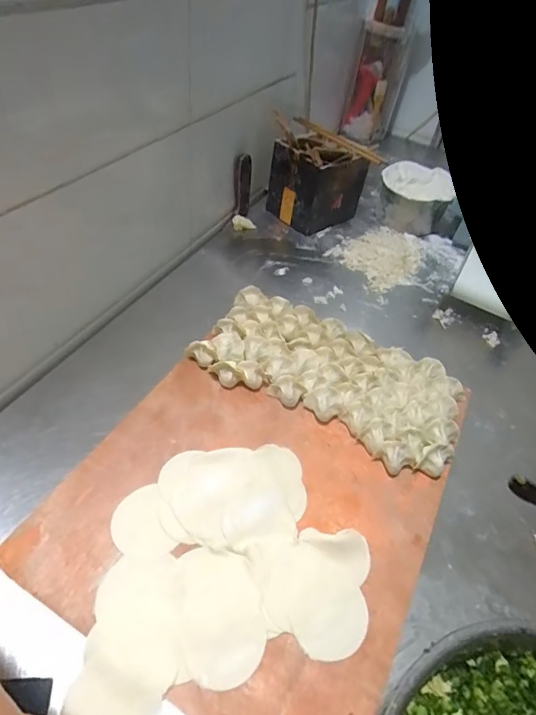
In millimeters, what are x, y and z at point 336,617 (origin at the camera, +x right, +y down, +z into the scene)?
(63, 237, 393)

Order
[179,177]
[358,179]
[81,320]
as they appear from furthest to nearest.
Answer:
[358,179]
[179,177]
[81,320]

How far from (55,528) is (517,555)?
19.34 inches

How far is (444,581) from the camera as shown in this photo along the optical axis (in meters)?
0.43

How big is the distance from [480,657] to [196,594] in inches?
9.64

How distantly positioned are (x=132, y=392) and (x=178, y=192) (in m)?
0.32

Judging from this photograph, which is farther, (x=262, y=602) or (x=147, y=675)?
(x=262, y=602)

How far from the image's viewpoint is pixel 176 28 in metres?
0.52

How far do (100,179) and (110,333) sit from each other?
201 mm

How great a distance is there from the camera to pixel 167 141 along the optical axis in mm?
581

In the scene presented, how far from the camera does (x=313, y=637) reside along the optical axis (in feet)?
1.25

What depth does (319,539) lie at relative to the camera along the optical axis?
434 millimetres

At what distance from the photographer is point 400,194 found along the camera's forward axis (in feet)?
2.77

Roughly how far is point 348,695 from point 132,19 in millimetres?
675

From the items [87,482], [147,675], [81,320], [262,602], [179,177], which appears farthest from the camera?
[179,177]

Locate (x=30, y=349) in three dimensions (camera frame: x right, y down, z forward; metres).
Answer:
(-0.291, -0.010, 0.529)

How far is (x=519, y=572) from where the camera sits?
0.47 meters

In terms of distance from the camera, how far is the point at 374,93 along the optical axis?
3.528 feet

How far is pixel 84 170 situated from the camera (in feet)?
1.57

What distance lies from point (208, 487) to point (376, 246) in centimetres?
57.6

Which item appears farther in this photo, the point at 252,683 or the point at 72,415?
the point at 72,415

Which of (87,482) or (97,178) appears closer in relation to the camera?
(87,482)

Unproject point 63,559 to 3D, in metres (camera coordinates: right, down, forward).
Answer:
(-0.190, 0.187, 0.400)
